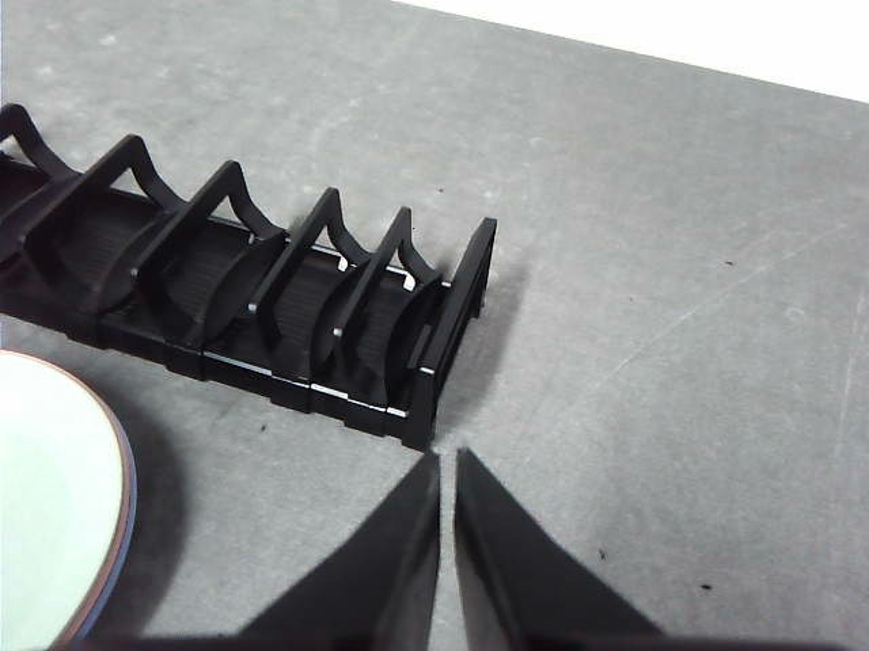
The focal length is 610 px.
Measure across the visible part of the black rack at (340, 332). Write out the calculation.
True size: about 12.4 cm
Edges: (199, 379), (245, 188)
Apparent size = sqrt((245 - 199)^2 + (379 - 188)^2) = 196 px
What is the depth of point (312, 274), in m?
0.404
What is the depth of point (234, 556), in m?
0.304
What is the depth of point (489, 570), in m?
0.079
